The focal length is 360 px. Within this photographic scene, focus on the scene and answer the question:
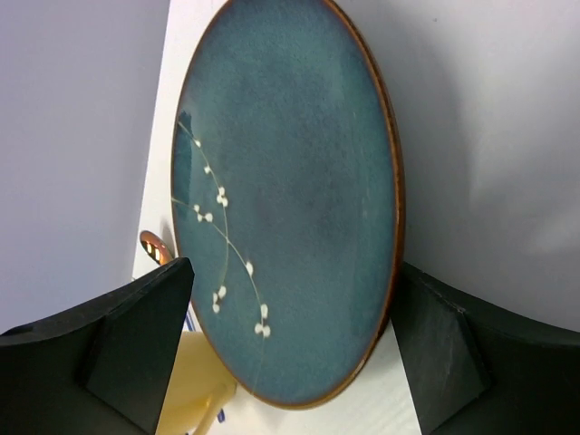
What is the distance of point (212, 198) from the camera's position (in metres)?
0.26

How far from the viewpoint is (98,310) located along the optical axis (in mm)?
89

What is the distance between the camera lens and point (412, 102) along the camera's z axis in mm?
139

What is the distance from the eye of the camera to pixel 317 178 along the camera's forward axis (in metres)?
0.17

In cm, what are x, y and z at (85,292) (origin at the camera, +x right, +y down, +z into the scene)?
(-32.4, 12.3, 57.0)

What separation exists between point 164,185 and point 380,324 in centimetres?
32.2

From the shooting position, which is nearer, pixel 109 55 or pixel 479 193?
pixel 479 193

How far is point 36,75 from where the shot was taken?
35.2 cm

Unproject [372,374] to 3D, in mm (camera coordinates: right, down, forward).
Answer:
(39, 73, 164)

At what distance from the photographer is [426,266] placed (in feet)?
0.45

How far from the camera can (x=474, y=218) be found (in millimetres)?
122

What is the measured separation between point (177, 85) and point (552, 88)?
0.32 m

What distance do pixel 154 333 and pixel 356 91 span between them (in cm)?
11.0

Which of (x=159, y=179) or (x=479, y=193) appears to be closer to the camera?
(x=479, y=193)

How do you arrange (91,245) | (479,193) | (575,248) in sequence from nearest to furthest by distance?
(575,248) → (479,193) → (91,245)

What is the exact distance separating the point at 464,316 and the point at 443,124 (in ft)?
0.24

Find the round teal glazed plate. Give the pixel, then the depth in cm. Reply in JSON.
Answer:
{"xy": [290, 181], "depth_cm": 18.8}

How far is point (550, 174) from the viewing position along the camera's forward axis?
10.3 cm
